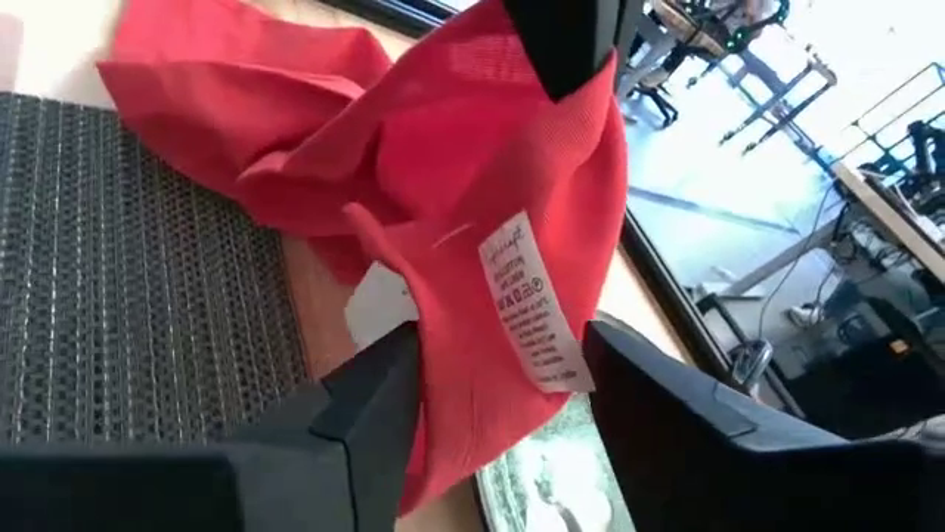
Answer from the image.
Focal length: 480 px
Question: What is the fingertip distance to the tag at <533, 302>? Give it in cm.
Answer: 1.4

